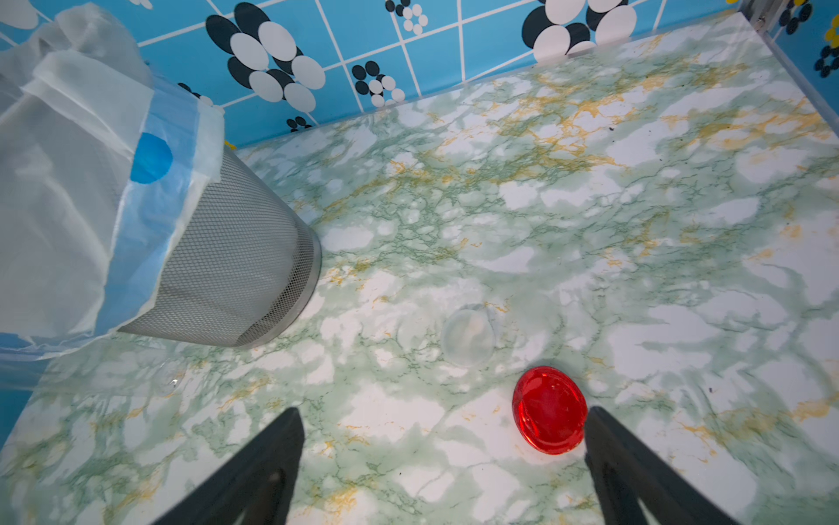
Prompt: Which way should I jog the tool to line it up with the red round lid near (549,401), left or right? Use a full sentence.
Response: With respect to the fingers, the red round lid near (549,401) is located on the right.

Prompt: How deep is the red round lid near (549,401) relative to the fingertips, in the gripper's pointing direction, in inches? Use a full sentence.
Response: The along-axis distance from the fingertips to the red round lid near (549,401) works out to 4.5 in.

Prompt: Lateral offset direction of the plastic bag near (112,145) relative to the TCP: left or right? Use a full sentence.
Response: To grasp the plastic bag near (112,145), the jaws have to slide left.

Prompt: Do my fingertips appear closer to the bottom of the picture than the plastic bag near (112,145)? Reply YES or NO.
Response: YES.

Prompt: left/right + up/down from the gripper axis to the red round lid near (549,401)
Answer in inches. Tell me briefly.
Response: Go 3.8 in to the right and 5.2 in down.

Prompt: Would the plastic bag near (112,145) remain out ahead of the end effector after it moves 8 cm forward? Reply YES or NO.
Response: YES

